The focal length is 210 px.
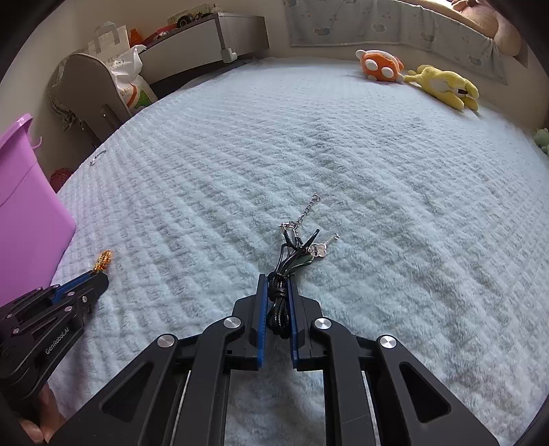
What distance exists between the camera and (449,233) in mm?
127

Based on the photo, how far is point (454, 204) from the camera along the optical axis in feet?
0.472

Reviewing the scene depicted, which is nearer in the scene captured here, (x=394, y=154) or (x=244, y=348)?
(x=244, y=348)

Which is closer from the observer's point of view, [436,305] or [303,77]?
[436,305]

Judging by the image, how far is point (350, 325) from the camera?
105 mm

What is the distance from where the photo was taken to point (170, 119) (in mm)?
351

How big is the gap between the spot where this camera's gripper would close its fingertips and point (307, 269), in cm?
2.4

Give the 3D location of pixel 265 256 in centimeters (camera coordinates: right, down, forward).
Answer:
(-0.6, 1.5, 13.8)

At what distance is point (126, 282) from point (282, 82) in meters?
0.509

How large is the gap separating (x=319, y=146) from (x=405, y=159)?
9.8 cm

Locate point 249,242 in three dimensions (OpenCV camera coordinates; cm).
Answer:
(-1.8, 0.6, 14.7)

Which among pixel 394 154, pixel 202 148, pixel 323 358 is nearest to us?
pixel 323 358

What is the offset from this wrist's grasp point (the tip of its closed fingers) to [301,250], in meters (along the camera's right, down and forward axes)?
(0.015, -0.026, 0.005)

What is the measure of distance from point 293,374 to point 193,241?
0.117 m

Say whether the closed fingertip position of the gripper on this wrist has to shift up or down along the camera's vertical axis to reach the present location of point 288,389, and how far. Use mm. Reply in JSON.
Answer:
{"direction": "down", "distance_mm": 44}

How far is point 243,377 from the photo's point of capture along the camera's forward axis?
0.306 feet

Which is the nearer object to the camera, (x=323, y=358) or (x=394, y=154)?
(x=323, y=358)

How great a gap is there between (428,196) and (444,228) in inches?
1.45

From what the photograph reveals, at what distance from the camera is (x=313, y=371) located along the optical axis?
92mm

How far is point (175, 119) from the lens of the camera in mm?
346

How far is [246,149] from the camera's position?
0.225 m

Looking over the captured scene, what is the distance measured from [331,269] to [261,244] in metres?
0.050

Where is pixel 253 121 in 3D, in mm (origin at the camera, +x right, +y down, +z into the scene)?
(-31, -163, 273)

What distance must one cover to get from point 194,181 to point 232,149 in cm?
6.3

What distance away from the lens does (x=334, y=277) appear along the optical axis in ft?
0.410

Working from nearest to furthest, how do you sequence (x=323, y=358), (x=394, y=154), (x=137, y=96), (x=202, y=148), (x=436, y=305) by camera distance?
(x=323, y=358) → (x=436, y=305) → (x=394, y=154) → (x=202, y=148) → (x=137, y=96)

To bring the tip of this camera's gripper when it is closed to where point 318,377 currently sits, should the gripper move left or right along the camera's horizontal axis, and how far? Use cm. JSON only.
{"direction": "right", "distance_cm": 2.1}
